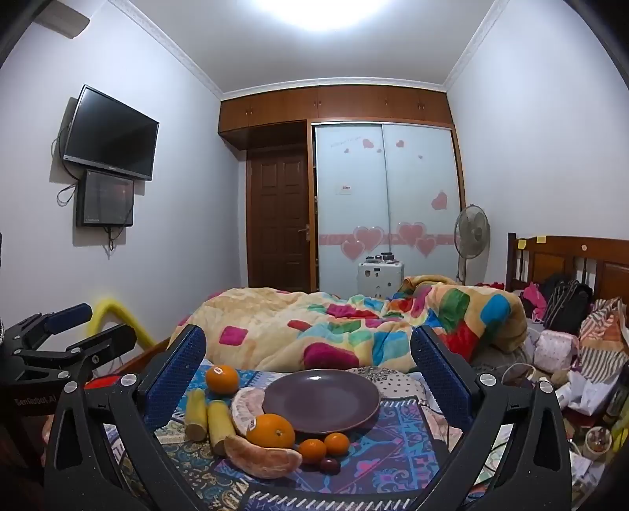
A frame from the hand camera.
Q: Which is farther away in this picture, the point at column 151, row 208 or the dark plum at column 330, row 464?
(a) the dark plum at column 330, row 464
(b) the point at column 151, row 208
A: b
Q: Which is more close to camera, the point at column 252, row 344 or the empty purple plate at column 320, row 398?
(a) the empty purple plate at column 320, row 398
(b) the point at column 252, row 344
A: a
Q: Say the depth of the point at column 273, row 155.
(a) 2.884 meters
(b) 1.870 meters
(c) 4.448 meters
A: a
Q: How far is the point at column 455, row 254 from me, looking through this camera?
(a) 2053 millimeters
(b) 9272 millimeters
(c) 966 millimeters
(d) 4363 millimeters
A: a
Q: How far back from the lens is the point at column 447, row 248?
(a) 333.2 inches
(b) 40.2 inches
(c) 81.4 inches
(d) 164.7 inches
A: c
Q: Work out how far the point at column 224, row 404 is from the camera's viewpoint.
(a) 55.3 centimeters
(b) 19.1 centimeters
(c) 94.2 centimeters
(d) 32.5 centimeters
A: d
